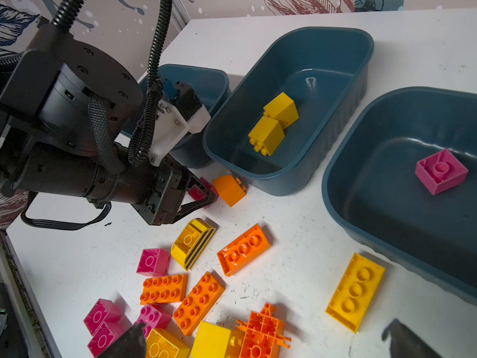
Someone told to hand over the left one of the yellow oblong brick @ <355, 291> and the magenta brick @ <441, 171>, as seen in this photo, gives the yellow oblong brick @ <355, 291>. Was that wrong?
Answer:
no
If the goal is to get the magenta brick @ <441, 171> nearer the photo's vertical midline, should I tap its right or left side?
Answer:
right
In standard pixel coordinates, does the yellow oblong brick @ <355, 291> have a smaller x-coordinate than the small orange brick @ <229, 189>?
Answer:
no
